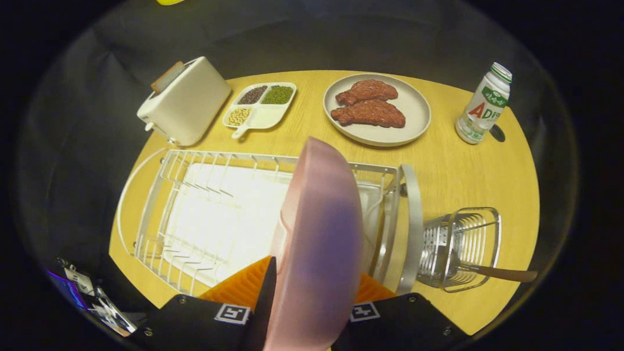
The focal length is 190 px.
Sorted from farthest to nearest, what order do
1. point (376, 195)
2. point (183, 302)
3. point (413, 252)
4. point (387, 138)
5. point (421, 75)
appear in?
point (421, 75), point (387, 138), point (376, 195), point (413, 252), point (183, 302)

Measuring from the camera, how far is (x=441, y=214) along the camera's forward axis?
0.745ft

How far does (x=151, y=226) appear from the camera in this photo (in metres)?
0.304

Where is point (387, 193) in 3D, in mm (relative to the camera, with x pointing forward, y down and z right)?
(247, 28, 104)

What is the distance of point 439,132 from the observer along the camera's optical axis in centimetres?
29.2

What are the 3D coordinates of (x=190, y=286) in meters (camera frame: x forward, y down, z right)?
(0.237, 0.231, -0.216)

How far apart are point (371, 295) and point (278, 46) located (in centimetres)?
59.6

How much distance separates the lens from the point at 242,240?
262 millimetres

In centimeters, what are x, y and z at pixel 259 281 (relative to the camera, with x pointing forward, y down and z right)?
(9.6, 7.4, -3.1)

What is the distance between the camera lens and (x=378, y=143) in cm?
28.2

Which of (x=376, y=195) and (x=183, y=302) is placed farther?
(x=376, y=195)

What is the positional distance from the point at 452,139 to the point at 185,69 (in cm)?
60.3

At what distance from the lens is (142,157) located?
17.79 inches

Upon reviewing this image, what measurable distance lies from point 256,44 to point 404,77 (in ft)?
1.358

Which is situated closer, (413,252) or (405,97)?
(413,252)

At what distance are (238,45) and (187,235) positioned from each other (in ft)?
1.916

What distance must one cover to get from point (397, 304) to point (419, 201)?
97 millimetres

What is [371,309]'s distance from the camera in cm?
6.2

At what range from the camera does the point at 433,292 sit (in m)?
0.175

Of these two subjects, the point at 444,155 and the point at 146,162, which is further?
the point at 146,162

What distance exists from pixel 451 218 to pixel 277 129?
334 millimetres

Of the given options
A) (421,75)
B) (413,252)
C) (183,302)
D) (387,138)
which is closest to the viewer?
(183,302)

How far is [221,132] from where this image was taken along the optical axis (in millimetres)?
398
